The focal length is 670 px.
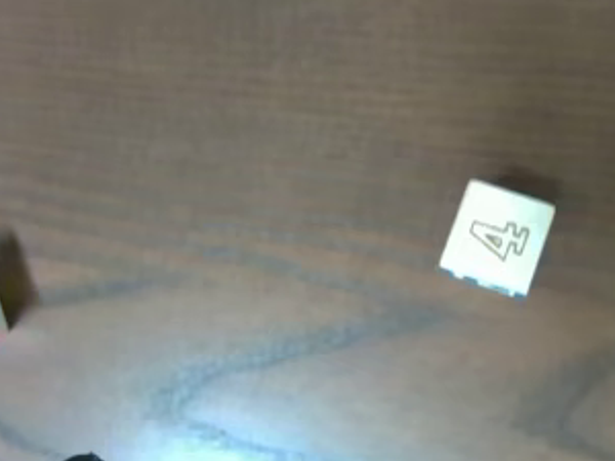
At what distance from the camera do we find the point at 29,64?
11.60 inches

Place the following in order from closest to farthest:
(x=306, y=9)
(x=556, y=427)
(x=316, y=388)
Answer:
1. (x=556, y=427)
2. (x=316, y=388)
3. (x=306, y=9)

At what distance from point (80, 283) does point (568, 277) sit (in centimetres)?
18.5

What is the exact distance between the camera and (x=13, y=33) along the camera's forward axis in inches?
11.75

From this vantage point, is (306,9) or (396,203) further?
(306,9)

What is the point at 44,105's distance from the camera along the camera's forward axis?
11.42 inches

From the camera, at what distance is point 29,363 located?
27.5 centimetres

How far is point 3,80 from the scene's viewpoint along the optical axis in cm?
29.7

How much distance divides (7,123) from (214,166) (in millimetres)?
89

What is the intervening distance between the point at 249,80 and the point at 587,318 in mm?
157

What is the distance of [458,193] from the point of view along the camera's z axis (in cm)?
24.1

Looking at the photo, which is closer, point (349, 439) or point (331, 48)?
point (349, 439)

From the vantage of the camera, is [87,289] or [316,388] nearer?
[316,388]

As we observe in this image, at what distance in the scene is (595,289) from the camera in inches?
8.78

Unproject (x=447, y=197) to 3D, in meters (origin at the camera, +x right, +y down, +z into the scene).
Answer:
(0.052, -0.012, 0.242)

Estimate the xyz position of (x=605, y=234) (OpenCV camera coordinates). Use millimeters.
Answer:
(107, 1, 225)

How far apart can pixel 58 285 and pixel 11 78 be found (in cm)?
8.8

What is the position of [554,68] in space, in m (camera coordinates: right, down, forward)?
(0.092, -0.061, 0.238)

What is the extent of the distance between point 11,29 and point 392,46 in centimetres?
15.8

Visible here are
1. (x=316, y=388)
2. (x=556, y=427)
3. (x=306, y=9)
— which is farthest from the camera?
(x=306, y=9)

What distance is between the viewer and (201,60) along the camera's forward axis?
0.903 feet

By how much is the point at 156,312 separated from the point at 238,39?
0.362 feet

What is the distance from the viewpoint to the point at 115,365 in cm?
26.6
